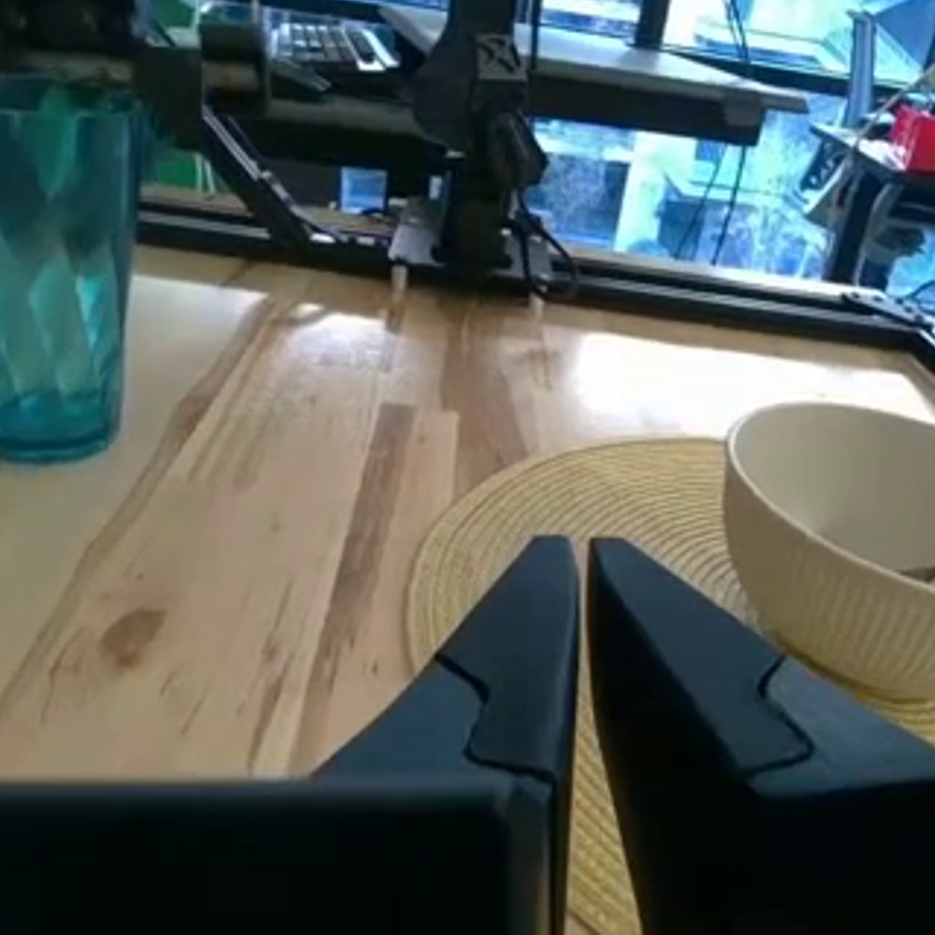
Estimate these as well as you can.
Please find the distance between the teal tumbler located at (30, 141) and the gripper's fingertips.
About 33.2 cm.
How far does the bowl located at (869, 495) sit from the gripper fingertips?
About 35.5 cm.
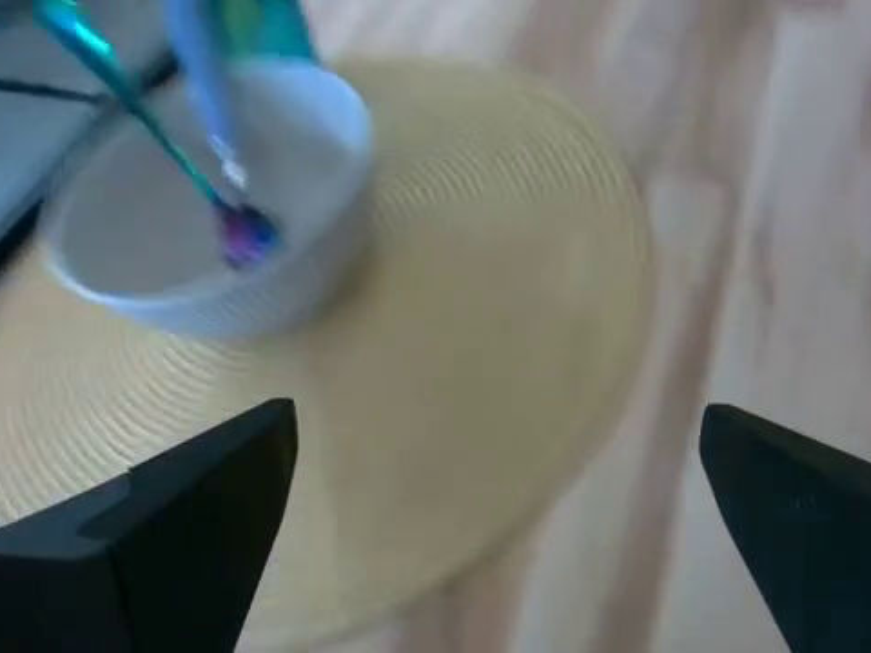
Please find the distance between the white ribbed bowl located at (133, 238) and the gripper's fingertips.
About 26.6 cm.
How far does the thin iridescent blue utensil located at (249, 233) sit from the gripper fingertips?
About 24.6 cm.
